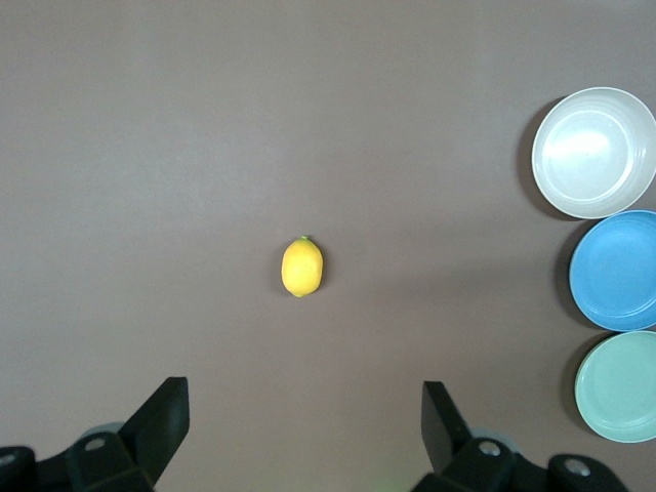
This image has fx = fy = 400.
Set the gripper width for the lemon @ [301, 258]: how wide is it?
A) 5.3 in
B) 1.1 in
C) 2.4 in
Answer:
C
